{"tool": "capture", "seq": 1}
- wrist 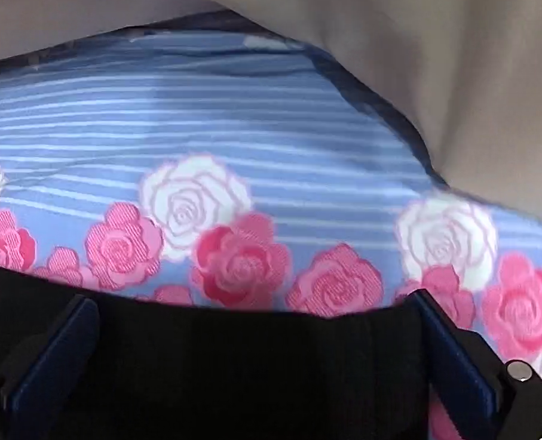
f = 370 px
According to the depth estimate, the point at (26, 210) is 10 centimetres from the camera.
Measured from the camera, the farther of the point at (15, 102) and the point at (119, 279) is the point at (15, 102).
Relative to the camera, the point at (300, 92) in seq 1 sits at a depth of 11 centimetres.
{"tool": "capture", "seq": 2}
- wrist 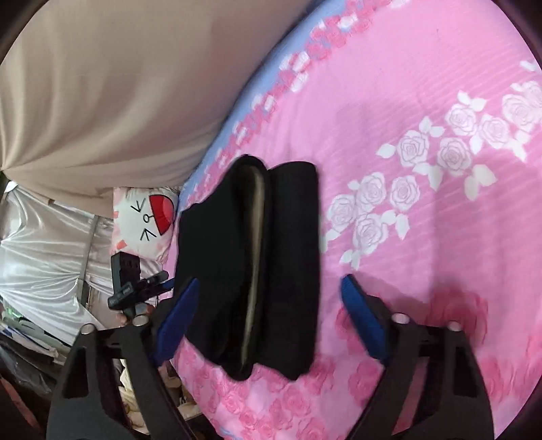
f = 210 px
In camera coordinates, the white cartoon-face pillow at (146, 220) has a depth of 82 centimetres.
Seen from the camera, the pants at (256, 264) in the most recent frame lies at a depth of 15 centimetres.
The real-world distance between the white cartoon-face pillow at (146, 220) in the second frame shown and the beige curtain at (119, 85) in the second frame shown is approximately 65 centimetres.
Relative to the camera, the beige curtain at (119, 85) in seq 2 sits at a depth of 28 centimetres.
